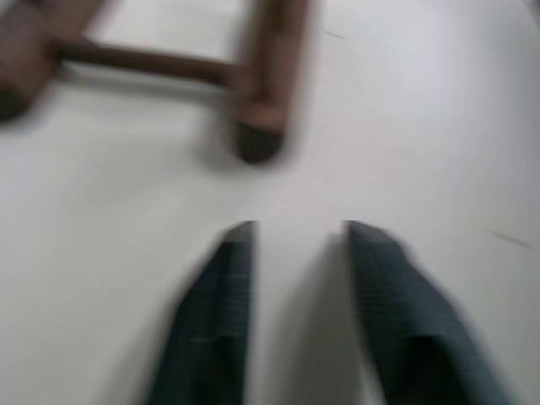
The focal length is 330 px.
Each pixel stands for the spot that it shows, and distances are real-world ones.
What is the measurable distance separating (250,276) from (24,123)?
108mm

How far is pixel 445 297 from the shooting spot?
0.065 meters

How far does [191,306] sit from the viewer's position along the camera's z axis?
2.60 inches

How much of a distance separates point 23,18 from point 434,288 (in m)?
0.163

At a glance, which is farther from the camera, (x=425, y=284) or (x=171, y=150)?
(x=171, y=150)

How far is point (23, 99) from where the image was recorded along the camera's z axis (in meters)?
0.119

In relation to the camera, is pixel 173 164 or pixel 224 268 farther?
pixel 173 164

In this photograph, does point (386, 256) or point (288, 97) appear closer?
point (386, 256)

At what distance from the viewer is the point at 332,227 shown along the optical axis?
109 millimetres

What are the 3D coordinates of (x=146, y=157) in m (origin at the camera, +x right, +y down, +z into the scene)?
(-0.044, -0.016, 0.117)

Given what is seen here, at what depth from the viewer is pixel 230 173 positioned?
117mm

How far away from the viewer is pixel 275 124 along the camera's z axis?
106 mm

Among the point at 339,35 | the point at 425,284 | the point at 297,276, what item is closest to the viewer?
the point at 425,284

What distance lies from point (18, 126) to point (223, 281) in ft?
0.348

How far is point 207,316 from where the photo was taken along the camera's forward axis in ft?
0.208

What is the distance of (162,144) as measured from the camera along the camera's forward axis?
0.394 feet

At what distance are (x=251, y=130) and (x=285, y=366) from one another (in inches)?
2.75

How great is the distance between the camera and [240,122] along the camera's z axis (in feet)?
0.348

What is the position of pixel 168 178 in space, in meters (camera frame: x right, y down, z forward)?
(-0.035, -0.009, 0.114)

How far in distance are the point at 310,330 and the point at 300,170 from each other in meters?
0.055

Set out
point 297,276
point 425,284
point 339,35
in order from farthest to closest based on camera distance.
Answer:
point 339,35, point 297,276, point 425,284

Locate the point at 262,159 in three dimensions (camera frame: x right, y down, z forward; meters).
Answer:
(-0.003, -0.016, 0.120)
